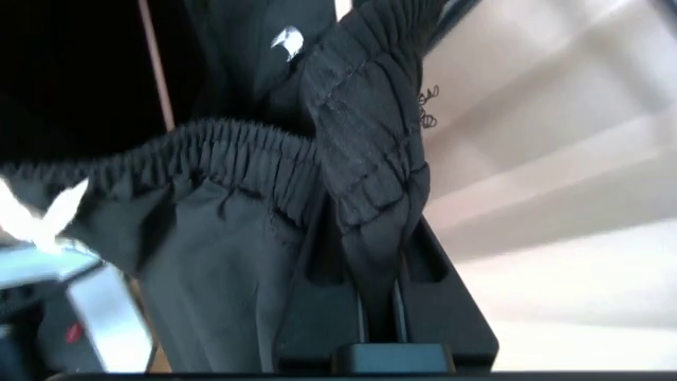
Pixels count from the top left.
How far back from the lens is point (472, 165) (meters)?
0.626 m

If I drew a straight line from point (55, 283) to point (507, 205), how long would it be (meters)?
0.939 m

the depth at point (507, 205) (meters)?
0.597 m

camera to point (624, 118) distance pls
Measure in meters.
0.402 m

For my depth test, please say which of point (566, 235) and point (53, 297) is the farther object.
Point (53, 297)

